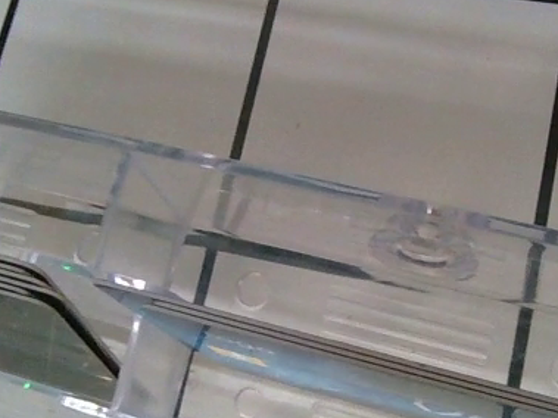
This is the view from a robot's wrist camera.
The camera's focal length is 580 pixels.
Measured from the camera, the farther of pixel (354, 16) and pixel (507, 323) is pixel (354, 16).
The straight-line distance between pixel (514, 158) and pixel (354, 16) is 72 mm.
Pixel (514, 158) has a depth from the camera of 178 mm.
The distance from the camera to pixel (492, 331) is 166 mm.
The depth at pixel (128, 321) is 189 mm.
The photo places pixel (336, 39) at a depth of 200 mm.
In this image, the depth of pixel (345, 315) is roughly 176 mm.
